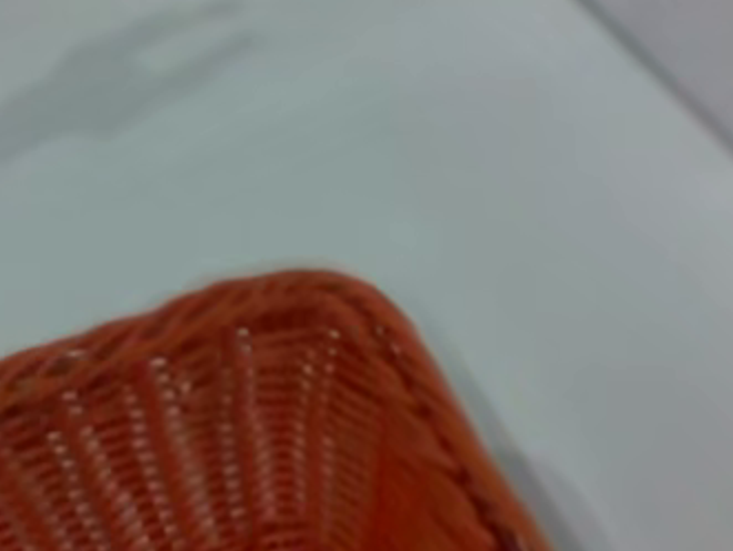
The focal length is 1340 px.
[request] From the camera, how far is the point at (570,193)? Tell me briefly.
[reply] It's roughly 20.1 in from the lens.
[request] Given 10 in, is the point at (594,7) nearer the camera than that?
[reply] No
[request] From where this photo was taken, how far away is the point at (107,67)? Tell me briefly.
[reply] Depth: 24.5 in.
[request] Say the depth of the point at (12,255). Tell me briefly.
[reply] Approximately 20.9 in.
